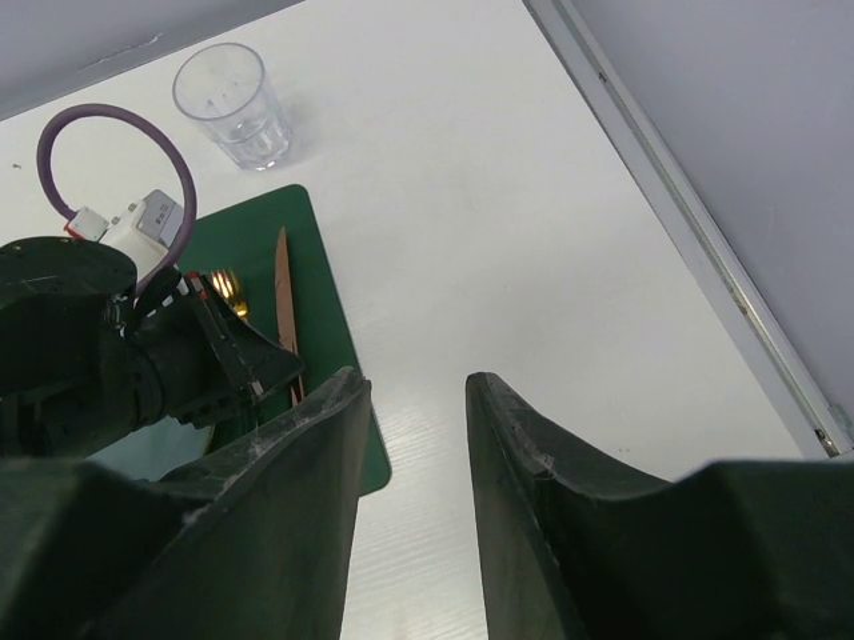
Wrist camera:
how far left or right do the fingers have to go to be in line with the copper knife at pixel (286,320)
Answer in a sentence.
Seen from the wrist camera, the copper knife at pixel (286,320) is offset from the fingertips by 11.6 centimetres to the left.
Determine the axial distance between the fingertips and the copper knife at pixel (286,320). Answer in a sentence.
In the pointing direction, the distance still to close between the jaws and the copper knife at pixel (286,320) is 20.5 centimetres.
